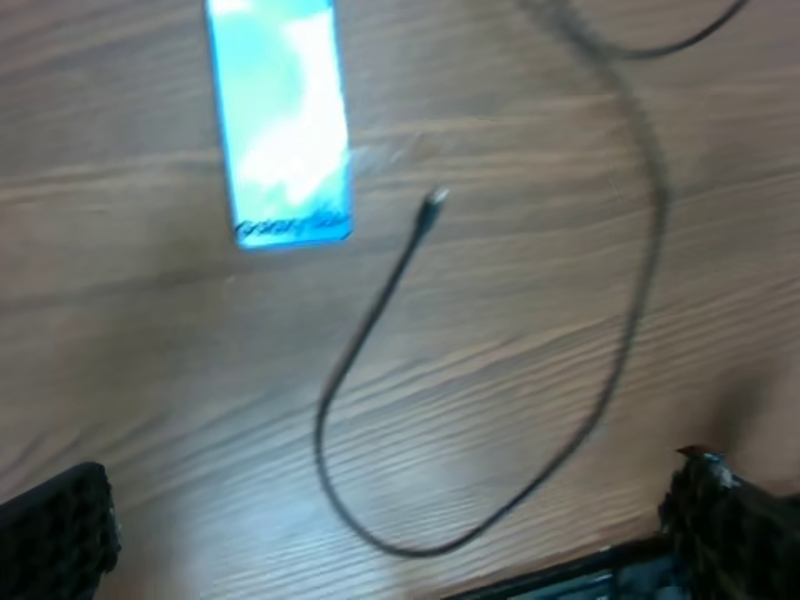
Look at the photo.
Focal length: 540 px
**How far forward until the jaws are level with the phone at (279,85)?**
282 mm

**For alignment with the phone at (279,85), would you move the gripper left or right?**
left

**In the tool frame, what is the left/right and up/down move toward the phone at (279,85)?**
left by 58 mm and up by 45 mm

